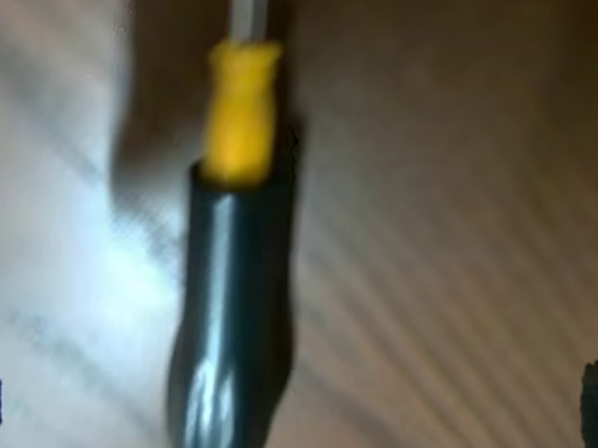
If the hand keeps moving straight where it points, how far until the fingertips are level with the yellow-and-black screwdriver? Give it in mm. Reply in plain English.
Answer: About 21 mm, forward only.
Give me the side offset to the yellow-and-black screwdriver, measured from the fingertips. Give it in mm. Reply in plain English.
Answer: 11 mm to the left, more or less.
